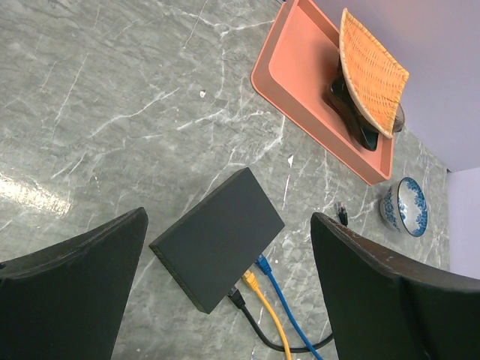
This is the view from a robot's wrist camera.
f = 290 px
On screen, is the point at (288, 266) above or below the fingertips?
below

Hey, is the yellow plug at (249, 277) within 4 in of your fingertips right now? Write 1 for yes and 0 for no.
0

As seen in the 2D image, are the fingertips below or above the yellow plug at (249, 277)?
above

